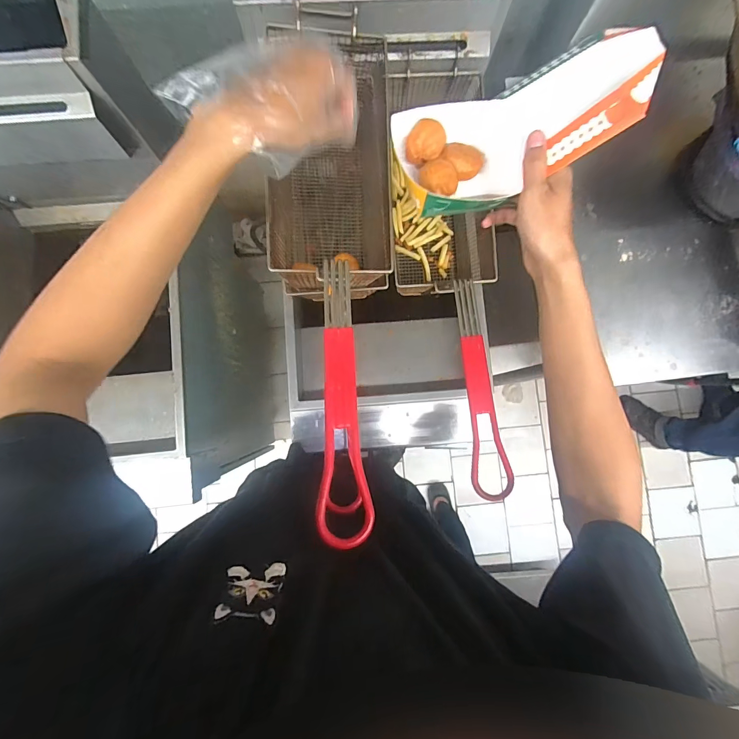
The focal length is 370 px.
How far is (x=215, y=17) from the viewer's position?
0.793 metres

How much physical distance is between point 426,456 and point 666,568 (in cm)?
113.4

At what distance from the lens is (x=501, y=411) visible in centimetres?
155.3

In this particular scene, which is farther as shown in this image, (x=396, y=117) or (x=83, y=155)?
(x=83, y=155)

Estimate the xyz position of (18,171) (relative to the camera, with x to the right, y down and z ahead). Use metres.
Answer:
(-0.707, -0.399, 0.745)

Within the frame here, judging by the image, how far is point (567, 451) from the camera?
385mm

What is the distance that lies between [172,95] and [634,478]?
20.77 inches

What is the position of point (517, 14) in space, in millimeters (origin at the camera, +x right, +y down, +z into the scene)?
(330, -792, 826)

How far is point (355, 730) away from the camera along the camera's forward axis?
0.173 m

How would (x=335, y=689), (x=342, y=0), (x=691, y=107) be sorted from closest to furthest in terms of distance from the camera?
(x=335, y=689) → (x=342, y=0) → (x=691, y=107)

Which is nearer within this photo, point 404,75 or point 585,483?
point 585,483

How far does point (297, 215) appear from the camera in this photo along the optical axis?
2.378 feet

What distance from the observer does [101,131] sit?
22.22 inches

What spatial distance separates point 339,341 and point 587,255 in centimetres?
67.9

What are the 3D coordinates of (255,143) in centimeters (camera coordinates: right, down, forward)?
(-9.0, -17.7, 29.1)

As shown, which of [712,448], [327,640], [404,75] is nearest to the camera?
[327,640]

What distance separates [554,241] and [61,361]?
441mm

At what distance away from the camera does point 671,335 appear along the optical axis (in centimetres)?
74.7

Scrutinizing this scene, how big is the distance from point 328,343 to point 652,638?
331 mm

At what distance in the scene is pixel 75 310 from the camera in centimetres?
27.3

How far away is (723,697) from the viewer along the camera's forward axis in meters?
0.794

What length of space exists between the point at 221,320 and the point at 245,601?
820mm

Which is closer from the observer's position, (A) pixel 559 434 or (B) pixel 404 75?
(A) pixel 559 434
